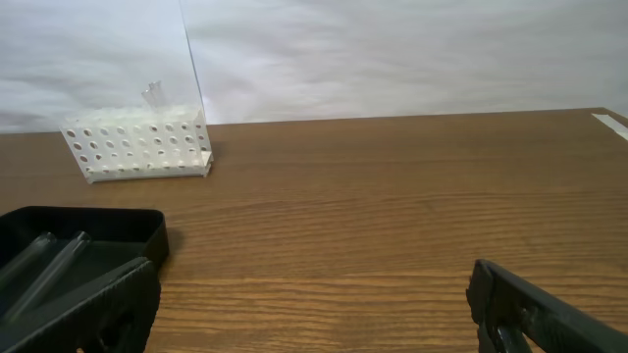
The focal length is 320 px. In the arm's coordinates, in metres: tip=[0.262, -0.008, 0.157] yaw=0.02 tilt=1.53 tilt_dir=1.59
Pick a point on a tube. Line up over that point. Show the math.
Tube: pixel (153, 94)
Where the gripper would land: below the picture
Offset right in the picture ≈ -0.224 m
Offset up in the picture ≈ 0.357 m
Picture right, in the arm's axes = (cos(yaw), sin(yaw)) = (cos(0.02), sin(0.02)) = (1.000, 0.020)
Picture up, in the arm's axes = (-sin(yaw), cos(yaw)) = (-0.020, 1.000)
Move = offset right · picture right + offset up · picture up = -0.224 · (1.000, 0.020) + 0.357 · (-0.020, 1.000) = (-0.231, 0.353) m
Target = tip + move = (0.262, -0.008) + (-0.231, 0.353) = (0.031, 0.345) m
Distance to move = √((-0.231)² + 0.353²) = 0.422 m
Lined up already (within 0.02 m)? 0.422 ≥ 0.02, so no
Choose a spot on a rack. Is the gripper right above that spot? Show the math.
Rack: pixel (138, 143)
Where the gripper would land: below the picture
Offset right in the picture ≈ -0.253 m
Offset up in the picture ≈ 0.334 m
Picture right, in the arm's axes = (cos(yaw), sin(yaw)) = (cos(0.02), sin(0.02)) = (1.000, 0.020)
Picture up, in the arm's axes = (-sin(yaw), cos(yaw)) = (-0.020, 1.000)
Move = offset right · picture right + offset up · picture up = -0.253 · (1.000, 0.020) + 0.334 · (-0.020, 1.000) = (-0.260, 0.329) m
Target = tip + move = (0.262, -0.008) + (-0.260, 0.329) = (0.002, 0.321) m
Distance to move = √((-0.260)² + 0.329²) = 0.419 m
Lined up (within 0.02 m)? 0.419 ≥ 0.02, so no
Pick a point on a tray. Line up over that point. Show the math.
Tray: pixel (89, 216)
Where the gripper would land: below the picture
Offset right in the picture ≈ -0.250 m
Offset up in the picture ≈ 0.200 m
Picture right, in the arm's axes = (cos(yaw), sin(yaw)) = (cos(0.02), sin(0.02)) = (1.000, 0.020)
Picture up, in the arm's axes = (-sin(yaw), cos(yaw)) = (-0.020, 1.000)
Move = offset right · picture right + offset up · picture up = -0.250 · (1.000, 0.020) + 0.200 · (-0.020, 1.000) = (-0.254, 0.195) m
Target = tip + move = (0.262, -0.008) + (-0.254, 0.195) = (0.008, 0.187) m
Distance to move = √((-0.254)² + 0.195²) = 0.320 m
Lined up already (within 0.02 m)? 0.320 ≥ 0.02, so no
